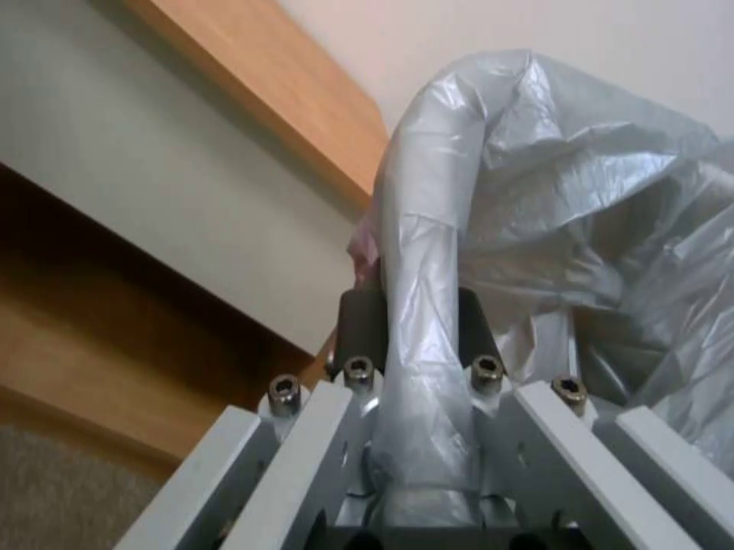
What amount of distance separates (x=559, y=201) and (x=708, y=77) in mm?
780

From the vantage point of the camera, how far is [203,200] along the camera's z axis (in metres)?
0.323

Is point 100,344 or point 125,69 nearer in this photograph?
point 125,69

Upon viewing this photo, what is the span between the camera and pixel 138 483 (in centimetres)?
48.3

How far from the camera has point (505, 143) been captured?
0.452 feet

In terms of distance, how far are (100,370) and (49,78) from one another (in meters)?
0.306

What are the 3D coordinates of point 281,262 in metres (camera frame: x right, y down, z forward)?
(-0.083, -0.008, 0.357)

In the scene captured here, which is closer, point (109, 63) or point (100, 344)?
point (109, 63)

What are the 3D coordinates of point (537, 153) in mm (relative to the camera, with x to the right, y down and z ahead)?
(64, -34, 141)

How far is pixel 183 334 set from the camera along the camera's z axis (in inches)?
23.11

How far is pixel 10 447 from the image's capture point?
42.5 cm

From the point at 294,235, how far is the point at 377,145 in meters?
0.159

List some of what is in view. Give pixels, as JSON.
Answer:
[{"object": "bag", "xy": [427, 305]}]

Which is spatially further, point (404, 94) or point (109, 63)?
point (404, 94)

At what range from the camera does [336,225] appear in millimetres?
346

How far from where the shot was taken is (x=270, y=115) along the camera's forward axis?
0.925 ft

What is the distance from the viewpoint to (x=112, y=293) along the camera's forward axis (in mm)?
544

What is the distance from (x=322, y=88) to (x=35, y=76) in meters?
0.255
